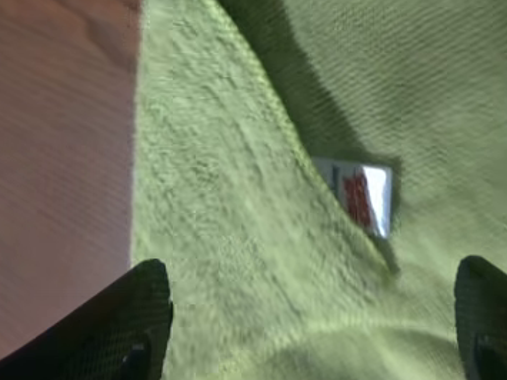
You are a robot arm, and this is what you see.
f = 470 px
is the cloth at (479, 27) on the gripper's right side Yes
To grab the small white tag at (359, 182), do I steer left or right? Right
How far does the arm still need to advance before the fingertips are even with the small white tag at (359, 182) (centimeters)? About 5.2 cm
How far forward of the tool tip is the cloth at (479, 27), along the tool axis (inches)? About 2.0 in
